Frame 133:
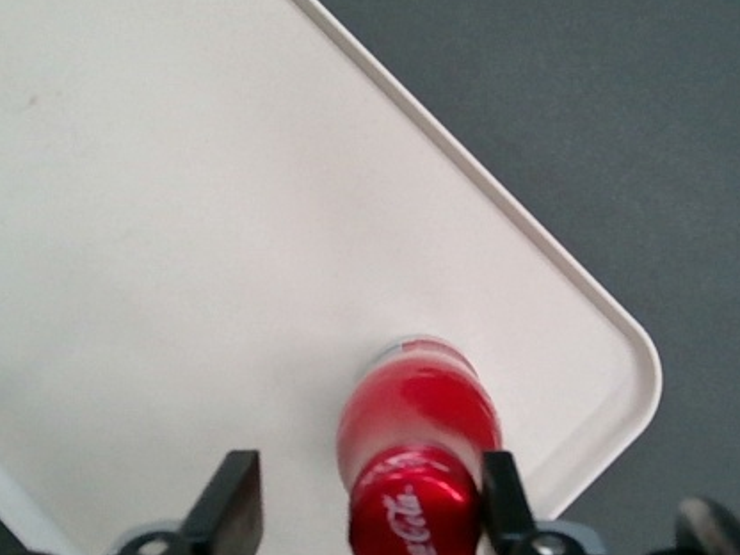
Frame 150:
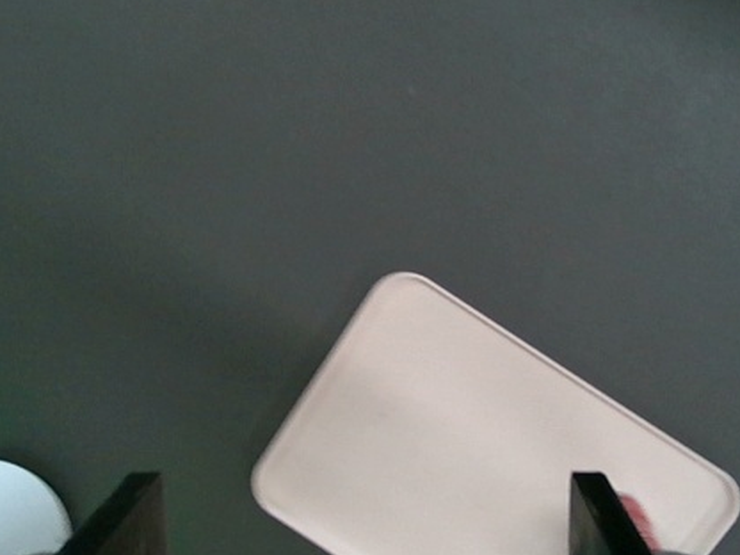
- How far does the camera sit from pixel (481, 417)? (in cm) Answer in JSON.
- {"value_cm": 60.0}
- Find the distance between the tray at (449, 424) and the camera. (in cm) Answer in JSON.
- {"value_cm": 60.4}
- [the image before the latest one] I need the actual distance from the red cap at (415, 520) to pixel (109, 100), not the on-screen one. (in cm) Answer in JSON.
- {"value_cm": 25.8}
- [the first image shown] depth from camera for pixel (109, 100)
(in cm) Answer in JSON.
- {"value_cm": 31.9}
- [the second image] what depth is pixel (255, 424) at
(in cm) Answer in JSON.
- {"value_cm": 62.6}
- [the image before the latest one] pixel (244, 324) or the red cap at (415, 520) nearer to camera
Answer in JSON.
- {"value": "red cap at (415, 520)"}
